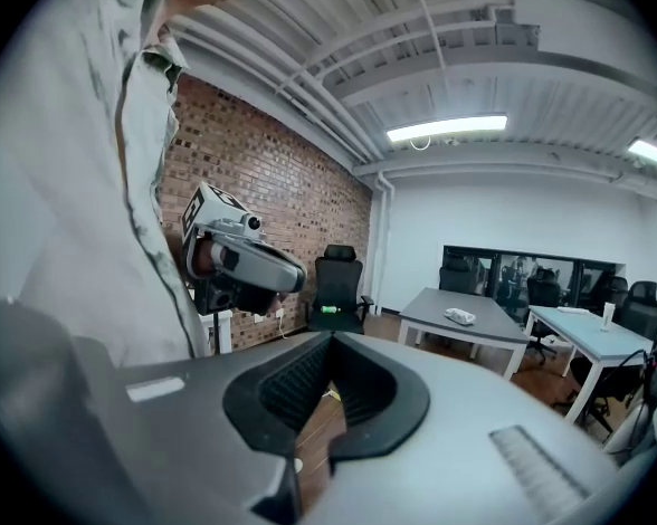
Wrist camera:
Need depth of the surface at 394,221 from the camera. Use a full sentence.

The camera depth at the surface at 394,221 is 2.74 meters.

Please tell me the depth of the brick wall @ 264,182 as seen from the camera. Use a full sentence.

The camera's distance to the brick wall @ 264,182 comes out to 1.36 meters.

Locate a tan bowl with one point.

This photo doesn't show any tan bowl.

